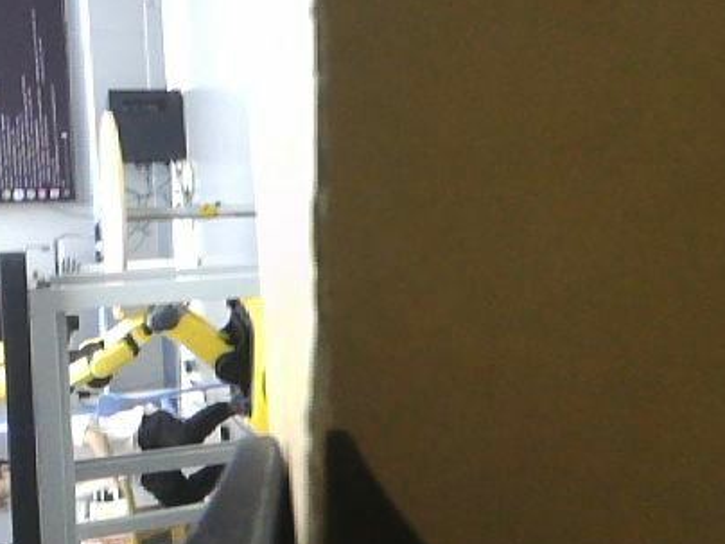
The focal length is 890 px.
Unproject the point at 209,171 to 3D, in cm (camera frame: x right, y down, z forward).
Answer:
(-88.5, -58.2, 506.1)

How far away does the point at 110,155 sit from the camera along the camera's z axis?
3.177m

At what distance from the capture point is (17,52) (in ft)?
17.355

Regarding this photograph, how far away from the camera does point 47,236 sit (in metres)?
5.452

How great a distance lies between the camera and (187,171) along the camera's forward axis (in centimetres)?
536.8

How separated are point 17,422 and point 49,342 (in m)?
0.157

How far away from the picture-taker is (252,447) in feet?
0.360

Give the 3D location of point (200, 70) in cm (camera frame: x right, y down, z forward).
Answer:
(-93.9, -116.6, 506.7)

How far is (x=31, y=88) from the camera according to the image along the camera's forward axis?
533.3cm

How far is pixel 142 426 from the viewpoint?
3.764 m

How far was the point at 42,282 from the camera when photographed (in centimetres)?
166.8

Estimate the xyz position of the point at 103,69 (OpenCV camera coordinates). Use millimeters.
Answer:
(-1644, -1290, 5519)

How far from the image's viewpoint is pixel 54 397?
1623 millimetres
